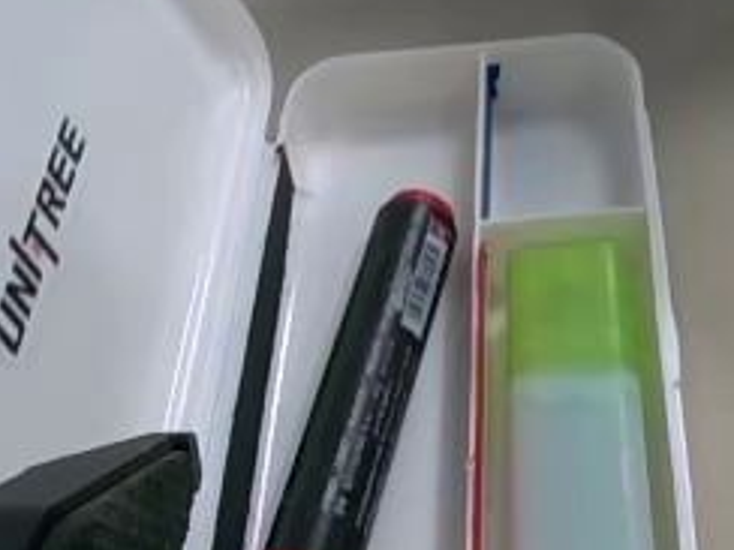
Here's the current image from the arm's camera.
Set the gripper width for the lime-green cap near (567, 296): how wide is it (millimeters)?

Something like 24 millimeters.

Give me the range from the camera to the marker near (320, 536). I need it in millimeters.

Roughly 208 millimeters.

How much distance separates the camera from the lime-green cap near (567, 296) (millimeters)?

It's roughly 235 millimeters from the lens.

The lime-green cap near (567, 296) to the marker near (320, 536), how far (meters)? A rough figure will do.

approx 0.07 meters

